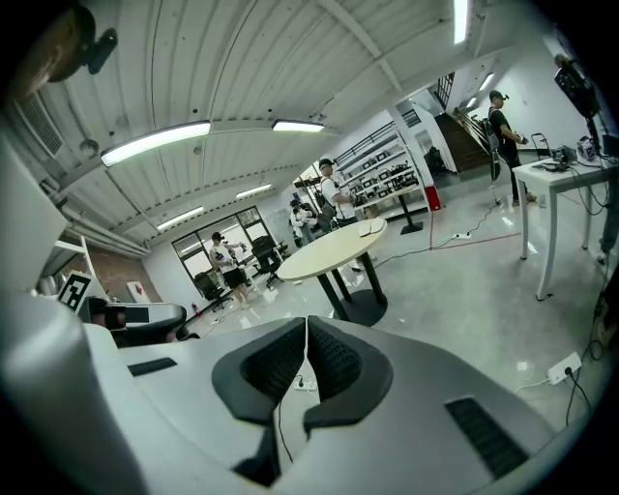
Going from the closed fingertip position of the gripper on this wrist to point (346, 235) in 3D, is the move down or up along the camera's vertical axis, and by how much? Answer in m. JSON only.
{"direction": "up", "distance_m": 0.137}

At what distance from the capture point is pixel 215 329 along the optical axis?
254.4cm

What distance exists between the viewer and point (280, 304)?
236.2 cm

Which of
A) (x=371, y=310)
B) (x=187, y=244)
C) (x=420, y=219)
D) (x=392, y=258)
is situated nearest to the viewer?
(x=371, y=310)

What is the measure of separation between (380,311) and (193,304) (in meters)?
5.444

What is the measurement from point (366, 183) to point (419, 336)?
12.053 ft

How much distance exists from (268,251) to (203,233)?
324.5 cm

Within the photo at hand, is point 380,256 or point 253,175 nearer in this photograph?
point 380,256

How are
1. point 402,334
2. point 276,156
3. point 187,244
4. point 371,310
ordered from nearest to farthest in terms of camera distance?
point 402,334 → point 371,310 → point 276,156 → point 187,244

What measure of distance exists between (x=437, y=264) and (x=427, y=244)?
56.6cm

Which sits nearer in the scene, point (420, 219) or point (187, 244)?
point (420, 219)

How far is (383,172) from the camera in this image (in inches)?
123.47

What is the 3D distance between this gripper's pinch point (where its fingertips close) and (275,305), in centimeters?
258.3

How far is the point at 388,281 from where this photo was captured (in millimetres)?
1527

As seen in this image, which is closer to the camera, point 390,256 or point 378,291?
point 378,291

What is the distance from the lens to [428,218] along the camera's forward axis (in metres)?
2.409

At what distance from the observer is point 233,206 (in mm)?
5349

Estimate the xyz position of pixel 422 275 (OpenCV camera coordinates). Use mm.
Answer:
(1233, 318, 1298)

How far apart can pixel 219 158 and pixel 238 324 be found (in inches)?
127.24

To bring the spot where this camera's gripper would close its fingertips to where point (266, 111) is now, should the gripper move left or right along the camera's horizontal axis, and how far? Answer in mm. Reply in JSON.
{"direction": "left", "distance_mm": 640}

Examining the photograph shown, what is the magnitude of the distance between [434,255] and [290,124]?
9.407 feet

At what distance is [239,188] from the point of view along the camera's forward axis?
4437 mm

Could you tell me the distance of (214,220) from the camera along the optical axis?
495.5 centimetres

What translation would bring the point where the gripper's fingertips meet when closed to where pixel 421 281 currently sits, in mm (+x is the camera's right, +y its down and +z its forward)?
(1169, 318, 1124)

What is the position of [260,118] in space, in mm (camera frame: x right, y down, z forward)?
(-767, -2166, 1989)

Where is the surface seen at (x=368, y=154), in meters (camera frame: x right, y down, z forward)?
(1.617, -2.357, 3.282)

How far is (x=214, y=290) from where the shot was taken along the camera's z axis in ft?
12.835
